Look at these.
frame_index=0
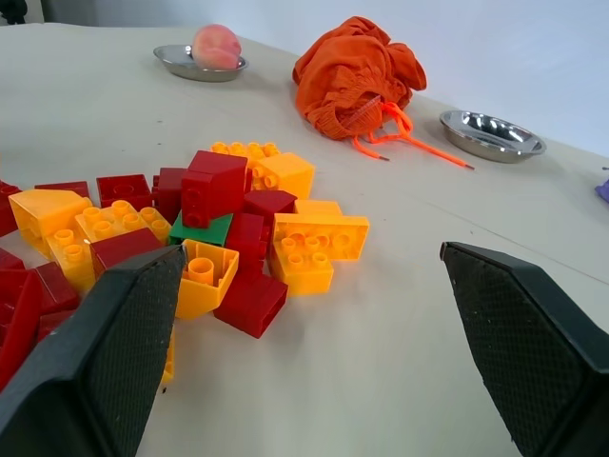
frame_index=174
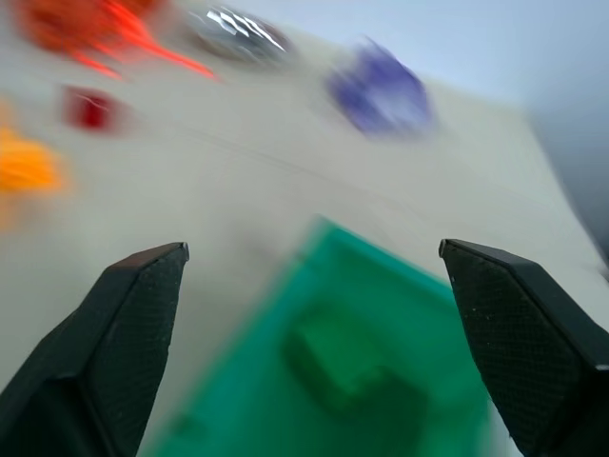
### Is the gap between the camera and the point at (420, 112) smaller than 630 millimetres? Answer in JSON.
{"estimate": true}

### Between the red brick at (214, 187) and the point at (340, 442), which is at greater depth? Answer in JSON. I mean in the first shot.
{"estimate": "red brick at (214, 187)"}

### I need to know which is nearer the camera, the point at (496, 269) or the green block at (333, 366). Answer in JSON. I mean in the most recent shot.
{"estimate": "point at (496, 269)"}

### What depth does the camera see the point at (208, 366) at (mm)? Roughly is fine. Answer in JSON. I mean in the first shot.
{"estimate_mm": 173}

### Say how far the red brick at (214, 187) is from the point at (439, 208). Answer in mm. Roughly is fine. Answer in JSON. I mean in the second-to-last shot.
{"estimate_mm": 219}

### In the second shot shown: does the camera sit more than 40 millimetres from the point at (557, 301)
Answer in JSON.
{"estimate": true}

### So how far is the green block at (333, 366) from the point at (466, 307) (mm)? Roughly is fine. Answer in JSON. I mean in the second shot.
{"estimate_mm": 117}

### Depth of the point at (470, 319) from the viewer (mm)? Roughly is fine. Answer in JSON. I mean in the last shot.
{"estimate_mm": 89}

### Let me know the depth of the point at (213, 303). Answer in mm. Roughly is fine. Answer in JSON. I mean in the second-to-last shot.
{"estimate_mm": 179}

